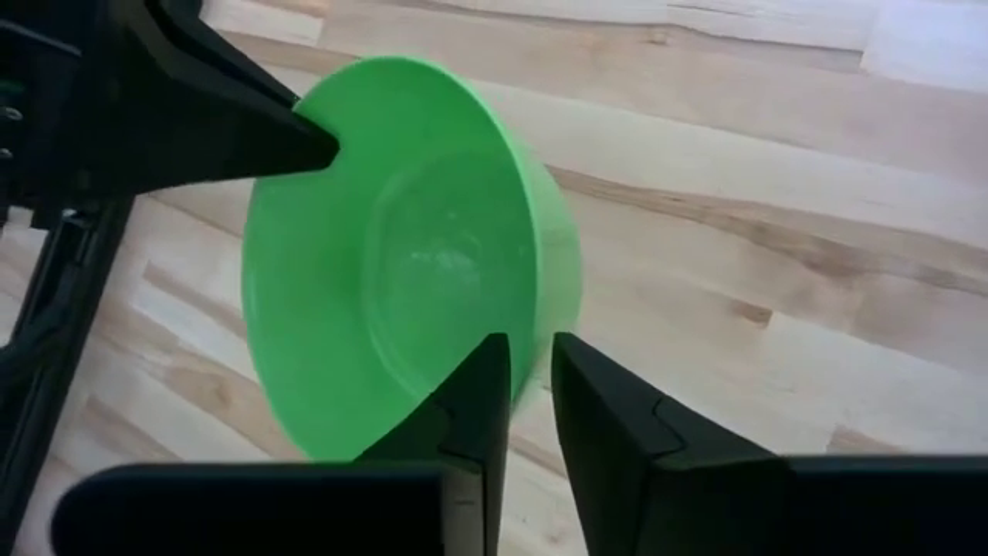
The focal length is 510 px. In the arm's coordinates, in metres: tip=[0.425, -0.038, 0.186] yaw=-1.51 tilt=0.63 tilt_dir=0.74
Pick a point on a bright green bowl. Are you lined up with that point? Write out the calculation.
Bright green bowl: pixel (412, 246)
Spot straight below the gripper: (655, 345)
Gap right in the picture ~ -0.068 m
Gap up in the picture ~ 0.038 m
Picture right, in the arm's axes = (cos(yaw), sin(yaw)) = (cos(-1.51), sin(-1.51)) = (0.061, -0.998)
Picture up, in the arm's axes = (-sin(yaw), cos(yaw)) = (0.998, 0.061)
Move = gap right * picture right + gap up * picture up = -0.068 * (0.061, -0.998) + 0.038 * (0.998, 0.061) = (0.034, 0.070) m
New position = tip + move = (0.425, -0.038) + (0.034, 0.070) = (0.459, 0.032) m
Distance to move = sqrt(0.034**2 + 0.070**2) = 0.078 m
Lined up (within 0.02 m)? 0.078 >= 0.02, so no
